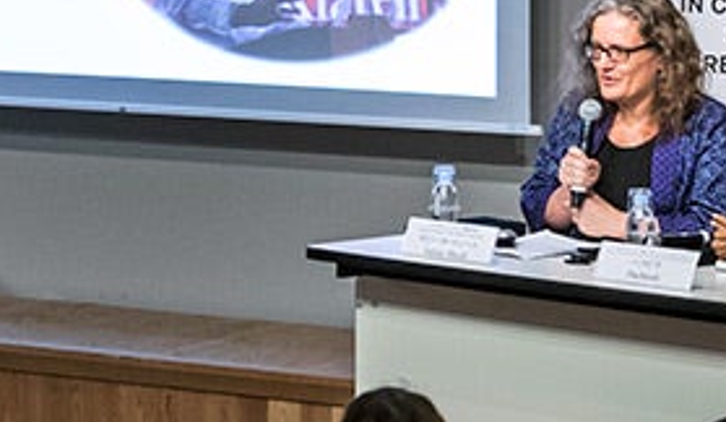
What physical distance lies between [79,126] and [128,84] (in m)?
0.33

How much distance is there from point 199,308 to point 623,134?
7.57 ft

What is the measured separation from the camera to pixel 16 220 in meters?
7.63

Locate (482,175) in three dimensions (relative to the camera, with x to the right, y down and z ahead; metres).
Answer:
(0.32, -0.10, 6.87)

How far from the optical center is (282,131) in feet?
23.6

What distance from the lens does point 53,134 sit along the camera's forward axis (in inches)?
297

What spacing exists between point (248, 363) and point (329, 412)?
0.94 feet

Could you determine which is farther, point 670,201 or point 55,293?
point 55,293

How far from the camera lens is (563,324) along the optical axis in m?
4.92

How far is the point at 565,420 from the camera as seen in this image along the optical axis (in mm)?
4938

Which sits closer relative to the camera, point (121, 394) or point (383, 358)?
point (383, 358)

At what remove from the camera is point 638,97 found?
17.4 feet

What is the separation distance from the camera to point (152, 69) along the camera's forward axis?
719cm

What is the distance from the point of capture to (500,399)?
5056 mm

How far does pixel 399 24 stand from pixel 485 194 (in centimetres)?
52

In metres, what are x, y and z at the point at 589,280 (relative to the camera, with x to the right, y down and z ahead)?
(0.43, 0.13, 4.79)

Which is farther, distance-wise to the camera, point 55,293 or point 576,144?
point 55,293

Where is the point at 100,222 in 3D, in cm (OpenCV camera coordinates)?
(-77, 3, 751)

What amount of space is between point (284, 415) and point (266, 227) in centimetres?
98

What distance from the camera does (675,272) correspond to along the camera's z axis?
4669 mm

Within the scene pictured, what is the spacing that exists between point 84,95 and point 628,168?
2.44 metres
